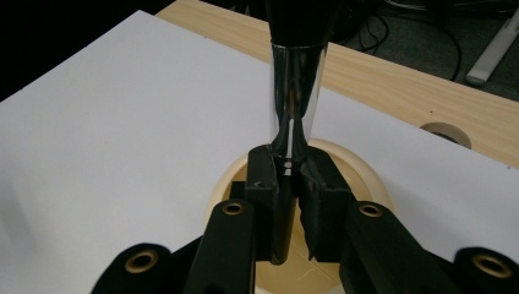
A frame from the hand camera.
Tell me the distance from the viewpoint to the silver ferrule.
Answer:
It's roughly 0.071 metres from the lens.
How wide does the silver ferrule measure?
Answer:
Probably around 0.014 metres.
